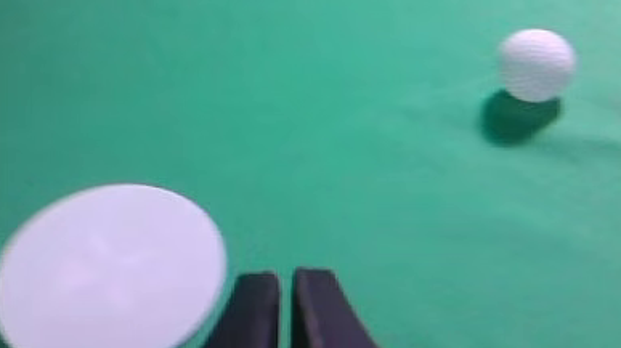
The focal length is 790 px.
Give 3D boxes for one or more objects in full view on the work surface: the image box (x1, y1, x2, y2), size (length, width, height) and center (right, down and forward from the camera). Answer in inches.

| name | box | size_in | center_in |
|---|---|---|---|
| white ball | [499, 29, 576, 103] | [1.5, 1.0, 1.5] | [4.8, -2.1, 17.0] |

